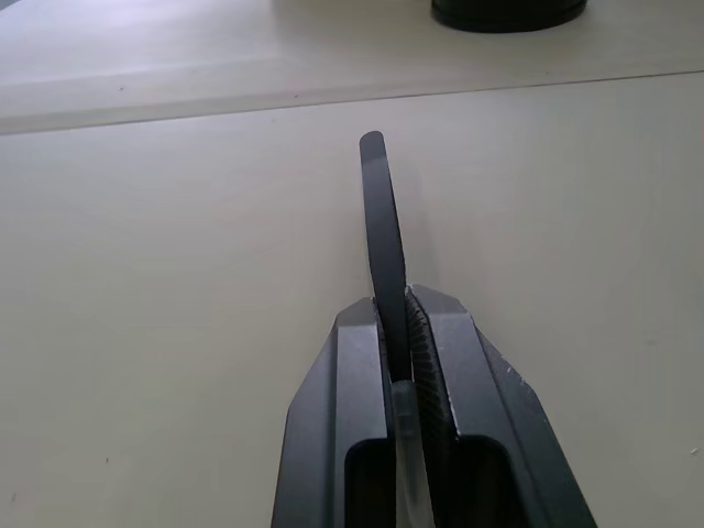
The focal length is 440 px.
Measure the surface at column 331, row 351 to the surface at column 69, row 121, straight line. approx. 18.3 cm
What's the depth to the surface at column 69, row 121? approx. 18.8 cm
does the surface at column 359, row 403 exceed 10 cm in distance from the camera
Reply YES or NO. NO
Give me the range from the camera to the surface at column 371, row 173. approx. 12.8 cm
